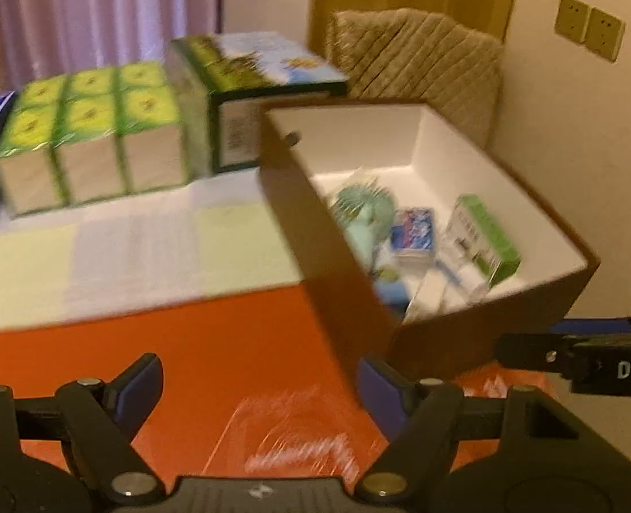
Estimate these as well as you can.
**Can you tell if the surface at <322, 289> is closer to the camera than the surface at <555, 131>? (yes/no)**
Yes.

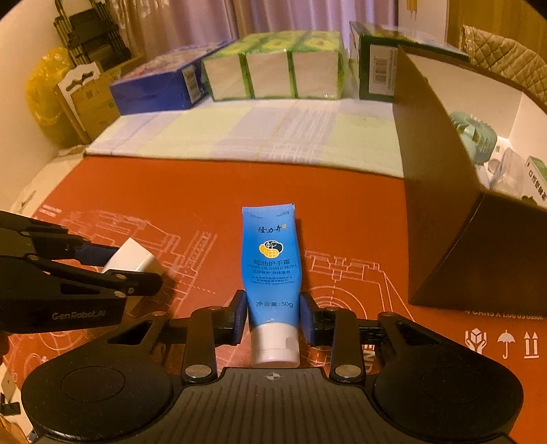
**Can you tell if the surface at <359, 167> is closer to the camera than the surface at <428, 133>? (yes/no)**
No.

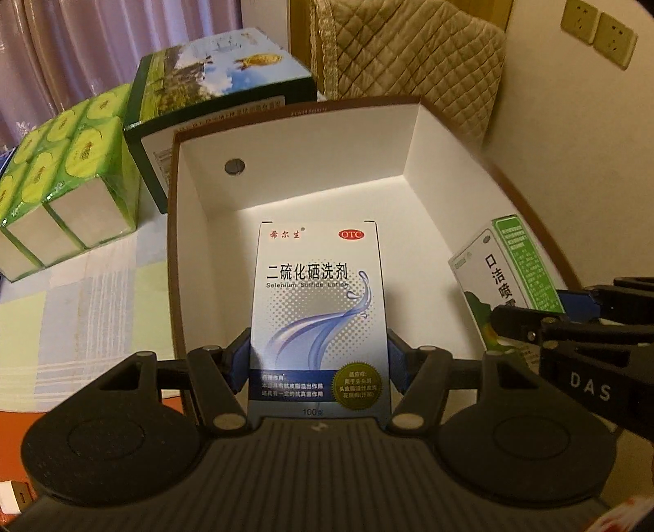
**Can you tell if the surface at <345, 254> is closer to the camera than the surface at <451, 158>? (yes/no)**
Yes.

